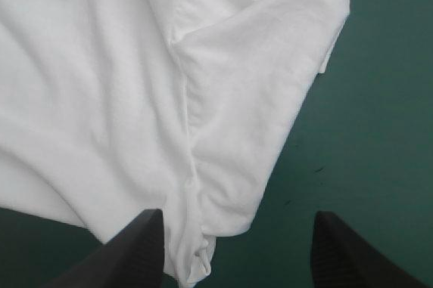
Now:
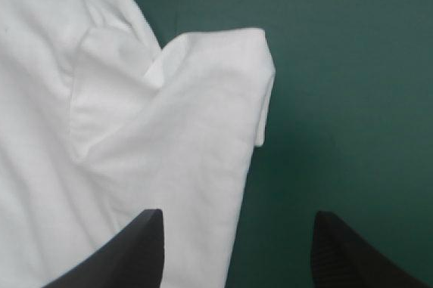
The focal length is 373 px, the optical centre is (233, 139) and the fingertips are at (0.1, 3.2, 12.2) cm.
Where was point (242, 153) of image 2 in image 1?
[310, 70]
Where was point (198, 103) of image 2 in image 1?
[283, 21]
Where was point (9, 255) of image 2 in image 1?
[76, 122]
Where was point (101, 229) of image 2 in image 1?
[171, 111]
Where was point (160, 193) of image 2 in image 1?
[228, 91]
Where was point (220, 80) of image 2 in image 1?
[306, 5]
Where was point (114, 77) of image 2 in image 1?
out of view
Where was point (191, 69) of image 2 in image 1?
out of view
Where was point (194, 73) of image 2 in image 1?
out of view
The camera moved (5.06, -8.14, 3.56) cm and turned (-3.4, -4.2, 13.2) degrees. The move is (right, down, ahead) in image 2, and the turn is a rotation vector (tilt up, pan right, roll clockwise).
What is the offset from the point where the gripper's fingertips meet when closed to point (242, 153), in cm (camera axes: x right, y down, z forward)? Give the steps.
Match in image 1: (310, 70)
Lens distortion: small
Corrected for the turn = (310, 70) rotated by (3.4, 4.2, -13.2) degrees = (319, 26)
Disparity in y = 26 - 153 = -127 px
Pixels from centre = 26 - 139 = -113 px
Depth = (focal length · move down - pixels from centre · move ahead) / disparity = (373 · (-8.14) - (-113) · 3.56) / (-127) = (-3036.22 - (-402.28)) / (-127) = -2633.94 / (-127) = 20.7 cm
Right of the camera = (x - centre x) · depth / focal length = (242 - 233) · 20.7 / 373 = 0.5 cm
Down from the camera = (y - centre y) · depth / focal length = (153 - 139) · 20.7 / 373 = 0.8 cm
Offset = (right, down, depth) - fingertips = (0.5, 0.8, 20.7) - (0.1, 3.2, 12.2) = (0.4, -2.4, 8.5) cm
Between the fingers? no
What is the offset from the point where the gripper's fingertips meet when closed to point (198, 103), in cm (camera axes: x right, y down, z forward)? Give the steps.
Match in image 1: (283, 21)
Lens distortion: small
Corrected for the turn = (283, 21) rotated by (3.4, 4.2, -13.2) degrees = (280, -17)
Disparity in y = -17 - 103 = -120 px
Pixels from centre = -17 - 139 = -156 px
Depth = (focal length · move down - pixels from centre · move ahead) / disparity = (373 · (-8.14) - (-156) · 3.56) / (-120) = (-3036.22 - (-555.36)) / (-120) = -2480.86 / (-120) = 20.7 cm
Right of the camera = (x - centre x) · depth / focal length = (198 - 233) · 20.7 / 373 = -1.9 cm
Down from the camera = (y - centre y) · depth / focal length = (103 - 139) · 20.7 / 373 = -2.0 cm
Offset = (right, down, depth) - fingertips = (-1.9, -2.0, 20.7) - (0.1, 3.2, 12.2) = (-2.0, -5.2, 8.5) cm
Between the fingers? no
